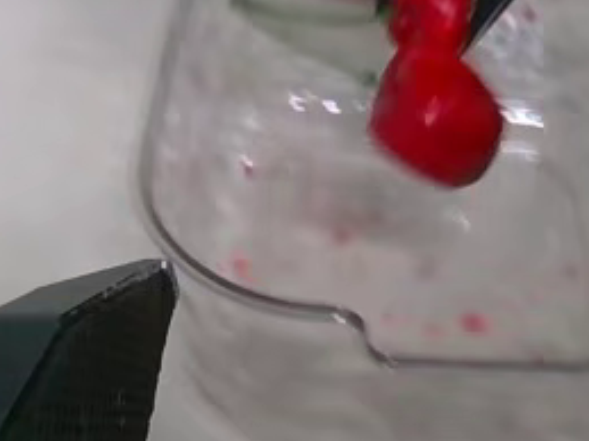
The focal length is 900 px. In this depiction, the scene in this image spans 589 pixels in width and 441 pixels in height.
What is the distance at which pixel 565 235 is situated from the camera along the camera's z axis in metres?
0.282

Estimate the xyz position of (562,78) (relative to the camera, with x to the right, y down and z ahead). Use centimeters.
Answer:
(10.2, -5.4, 33.0)

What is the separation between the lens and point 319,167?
30.0 centimetres

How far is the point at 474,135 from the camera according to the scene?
0.203 meters

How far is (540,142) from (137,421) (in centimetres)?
24.7

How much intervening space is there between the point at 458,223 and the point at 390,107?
90 mm

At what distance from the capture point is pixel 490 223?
285 mm

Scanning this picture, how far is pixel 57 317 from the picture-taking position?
7.7 cm

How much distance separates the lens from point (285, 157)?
0.994 feet

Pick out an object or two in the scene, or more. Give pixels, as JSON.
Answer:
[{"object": "clear bowl", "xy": [467, 385]}]

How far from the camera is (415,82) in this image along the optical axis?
19.7cm

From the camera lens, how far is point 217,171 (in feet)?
0.973

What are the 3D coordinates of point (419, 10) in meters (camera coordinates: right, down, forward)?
(0.029, -0.048, 0.202)
